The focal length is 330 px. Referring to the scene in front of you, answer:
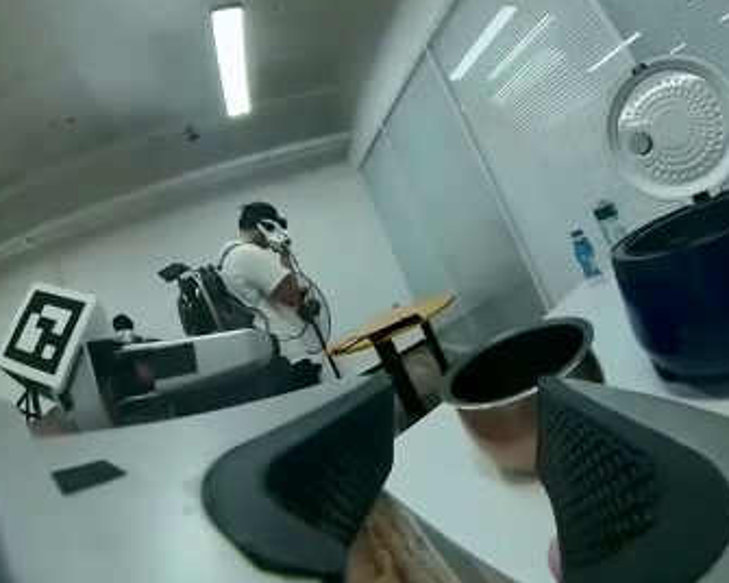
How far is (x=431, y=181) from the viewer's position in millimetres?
2487

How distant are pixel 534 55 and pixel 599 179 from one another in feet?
2.243

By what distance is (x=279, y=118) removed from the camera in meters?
3.435

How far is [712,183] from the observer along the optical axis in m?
0.327

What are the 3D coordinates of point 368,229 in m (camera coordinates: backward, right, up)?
(-3.951, 0.038, 0.734)

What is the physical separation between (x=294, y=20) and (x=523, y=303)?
10.475ft

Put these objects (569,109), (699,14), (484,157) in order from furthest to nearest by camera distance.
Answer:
(484,157), (569,109), (699,14)

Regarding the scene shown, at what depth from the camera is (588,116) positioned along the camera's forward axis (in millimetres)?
1042

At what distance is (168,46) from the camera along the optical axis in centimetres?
235.5

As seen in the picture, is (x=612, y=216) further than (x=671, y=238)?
Yes

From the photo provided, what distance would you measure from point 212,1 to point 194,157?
1831 mm

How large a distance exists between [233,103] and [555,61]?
255.1 centimetres

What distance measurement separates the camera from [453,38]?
155.1cm

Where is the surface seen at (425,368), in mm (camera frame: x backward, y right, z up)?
(-3190, 562, -755)

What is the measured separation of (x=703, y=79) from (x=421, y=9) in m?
2.089

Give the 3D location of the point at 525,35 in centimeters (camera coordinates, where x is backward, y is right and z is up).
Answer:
(-111.8, 70.5, 119.8)

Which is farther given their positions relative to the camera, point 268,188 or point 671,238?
point 268,188

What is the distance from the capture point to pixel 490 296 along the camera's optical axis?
2401mm

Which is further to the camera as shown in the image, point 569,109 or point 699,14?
point 569,109

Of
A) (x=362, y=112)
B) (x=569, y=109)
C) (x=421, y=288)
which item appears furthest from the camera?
(x=421, y=288)

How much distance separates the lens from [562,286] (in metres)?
1.668

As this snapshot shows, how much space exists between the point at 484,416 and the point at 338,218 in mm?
3729

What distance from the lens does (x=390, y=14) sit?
198.1 cm
